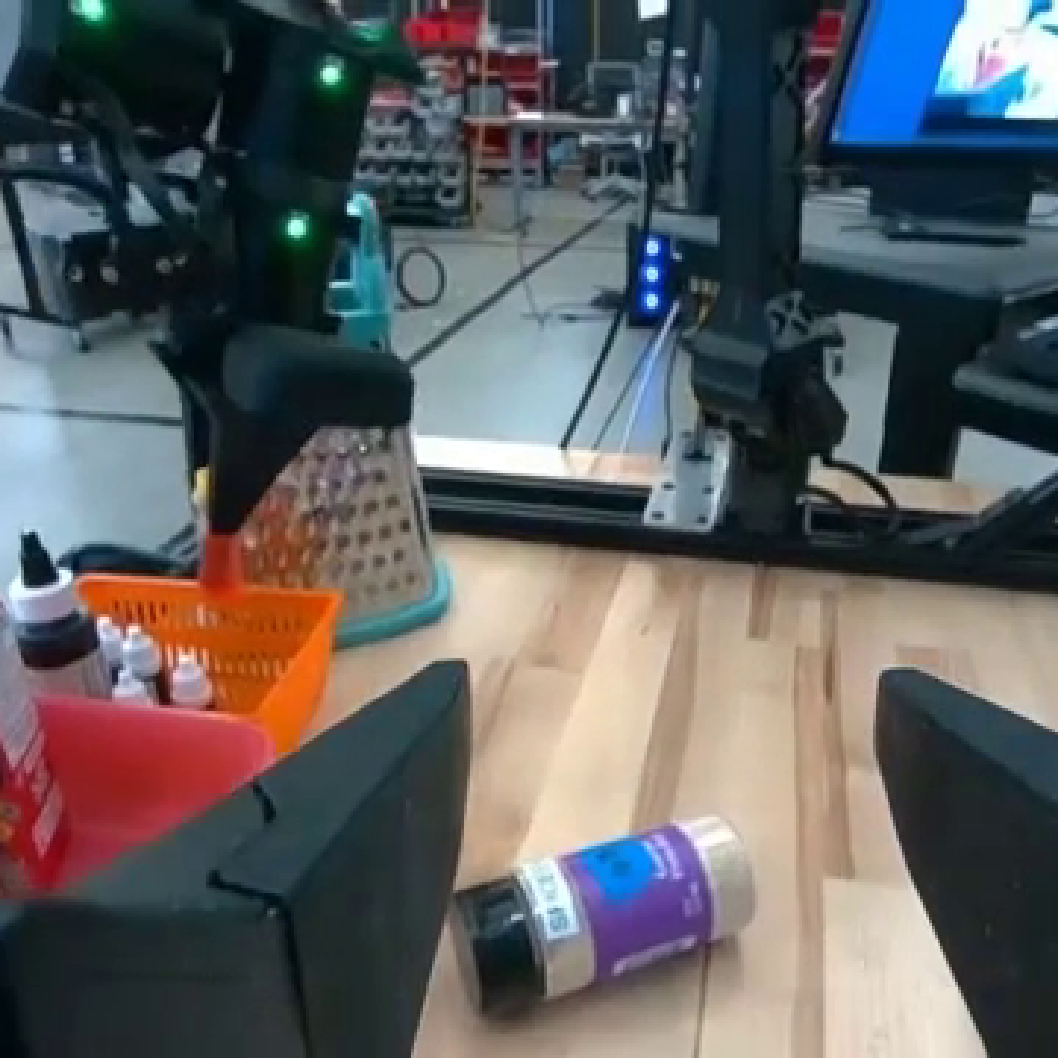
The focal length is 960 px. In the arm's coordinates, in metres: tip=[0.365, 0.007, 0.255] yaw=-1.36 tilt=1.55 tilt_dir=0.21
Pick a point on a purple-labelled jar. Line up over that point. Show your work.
Purple-labelled jar: at (606, 900)
Spot straight below the gripper: below the image
Offset right in the image ≈ 0.003 m
Offset up in the image ≈ 0.176 m
Image right, in the arm's axes = (cos(yaw), sin(yaw)) = (cos(-1.36), sin(-1.36)) = (0.209, -0.978)
Image up, in the arm's axes = (-sin(yaw), cos(yaw)) = (0.978, 0.209)
Move = offset right × image right + offset up × image up = 0.003 × (0.209, -0.978) + 0.176 × (0.978, 0.209) = (0.173, 0.034) m
New position = tip + move = (0.365, 0.007) + (0.173, 0.034) = (0.538, 0.041) m
Length of the move = √(0.173² + 0.034²) = 0.176 m
Lined up before moving (within 0.02 m)? 0.176 ≥ 0.02, so no
